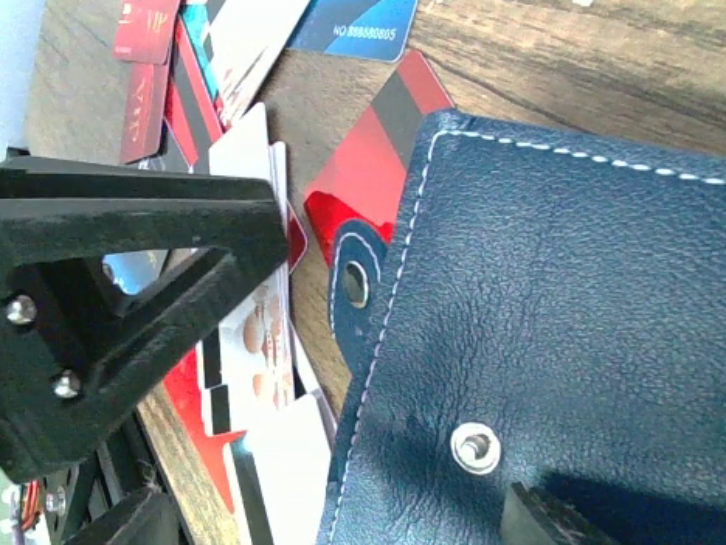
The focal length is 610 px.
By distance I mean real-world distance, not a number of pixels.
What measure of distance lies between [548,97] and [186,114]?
6.48 inches

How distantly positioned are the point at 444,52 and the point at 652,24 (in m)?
0.047

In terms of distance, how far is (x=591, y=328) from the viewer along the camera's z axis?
8.8 cm

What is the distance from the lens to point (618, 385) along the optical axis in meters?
0.085

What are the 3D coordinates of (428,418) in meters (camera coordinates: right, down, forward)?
(0.011, 0.025, 0.103)

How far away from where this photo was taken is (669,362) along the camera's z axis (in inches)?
3.22

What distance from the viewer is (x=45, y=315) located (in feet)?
0.454

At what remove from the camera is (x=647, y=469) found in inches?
3.27

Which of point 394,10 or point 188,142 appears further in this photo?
point 188,142

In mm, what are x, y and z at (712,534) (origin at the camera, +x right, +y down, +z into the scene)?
(46, 34, 79)

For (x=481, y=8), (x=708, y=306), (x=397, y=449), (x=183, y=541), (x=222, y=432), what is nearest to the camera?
(x=708, y=306)

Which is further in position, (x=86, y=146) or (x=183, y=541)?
(x=86, y=146)

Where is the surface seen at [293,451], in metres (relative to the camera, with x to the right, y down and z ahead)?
(-0.019, 0.050, 0.166)

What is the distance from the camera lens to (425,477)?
0.103 meters

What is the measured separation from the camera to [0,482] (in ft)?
1.520

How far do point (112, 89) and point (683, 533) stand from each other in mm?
327

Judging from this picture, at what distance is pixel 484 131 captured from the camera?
0.098m

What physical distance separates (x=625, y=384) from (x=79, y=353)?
0.125 meters

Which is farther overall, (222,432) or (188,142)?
(188,142)

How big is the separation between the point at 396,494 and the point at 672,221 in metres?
0.063

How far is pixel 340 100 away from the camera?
6.60 inches

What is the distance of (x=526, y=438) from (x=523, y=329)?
0.055 ft

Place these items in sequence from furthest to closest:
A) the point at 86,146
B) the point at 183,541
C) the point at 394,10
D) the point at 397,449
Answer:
1. the point at 86,146
2. the point at 183,541
3. the point at 394,10
4. the point at 397,449
